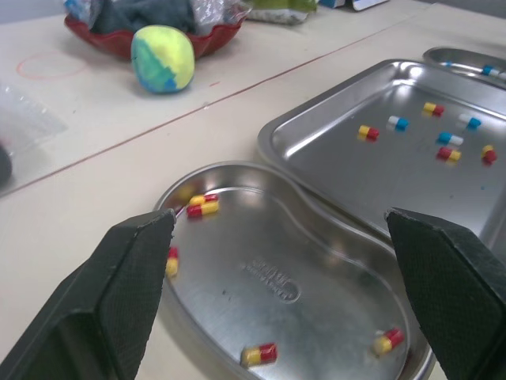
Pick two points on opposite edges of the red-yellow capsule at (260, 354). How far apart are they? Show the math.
True size: about 1.8 cm
Edge pixels: (241, 358), (276, 351)
Size in pixels = sqrt((276 - 241)^2 + (358 - 351)^2) = 36 px
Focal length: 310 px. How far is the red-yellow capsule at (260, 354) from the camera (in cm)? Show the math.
Depth = focal length * true size / size in pixels = 310 * 1.8 / 36 = 15.5 cm
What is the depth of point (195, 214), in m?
0.220
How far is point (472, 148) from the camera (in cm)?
30.2
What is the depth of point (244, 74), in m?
0.395
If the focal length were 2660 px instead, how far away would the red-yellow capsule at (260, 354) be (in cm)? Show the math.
Depth = focal length * true size / size in pixels = 2660 * 1.8 / 36 = 133.0 cm
